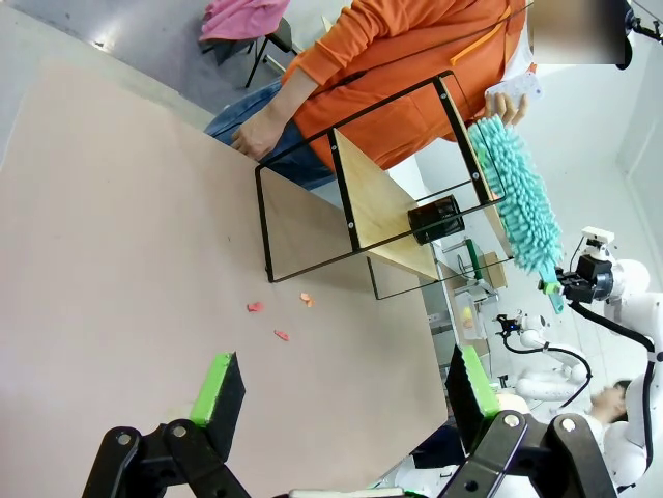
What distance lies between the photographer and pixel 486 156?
0.528m

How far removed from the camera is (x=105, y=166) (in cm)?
35.3

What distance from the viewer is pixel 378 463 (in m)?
0.652

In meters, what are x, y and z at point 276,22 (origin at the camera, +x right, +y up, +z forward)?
(-0.353, 1.375, 1.768)

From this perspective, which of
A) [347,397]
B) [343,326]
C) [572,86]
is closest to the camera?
[347,397]

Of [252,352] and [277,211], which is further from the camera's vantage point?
[277,211]

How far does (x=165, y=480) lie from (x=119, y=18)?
6.845ft

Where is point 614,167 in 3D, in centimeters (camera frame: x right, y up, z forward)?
(274.9, 100.1, 292.9)

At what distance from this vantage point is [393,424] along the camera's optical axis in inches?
30.04

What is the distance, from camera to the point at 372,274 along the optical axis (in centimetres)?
95.1

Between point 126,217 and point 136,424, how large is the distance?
0.718 feet

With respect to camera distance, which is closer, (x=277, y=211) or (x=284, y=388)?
(x=284, y=388)

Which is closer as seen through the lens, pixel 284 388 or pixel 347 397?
pixel 284 388

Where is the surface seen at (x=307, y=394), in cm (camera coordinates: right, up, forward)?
(-4.9, -19.2, 54.6)

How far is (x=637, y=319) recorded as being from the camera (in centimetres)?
58.9

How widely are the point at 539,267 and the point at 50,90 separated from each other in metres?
0.748

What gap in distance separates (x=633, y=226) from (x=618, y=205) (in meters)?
0.250

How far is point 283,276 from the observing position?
599 millimetres

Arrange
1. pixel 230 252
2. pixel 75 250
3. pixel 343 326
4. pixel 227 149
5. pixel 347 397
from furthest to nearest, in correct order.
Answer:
pixel 343 326, pixel 347 397, pixel 227 149, pixel 230 252, pixel 75 250

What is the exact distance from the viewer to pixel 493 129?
0.525 meters

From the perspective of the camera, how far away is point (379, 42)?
58.7 centimetres

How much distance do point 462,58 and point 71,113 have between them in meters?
0.638

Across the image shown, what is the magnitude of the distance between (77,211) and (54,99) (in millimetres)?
142
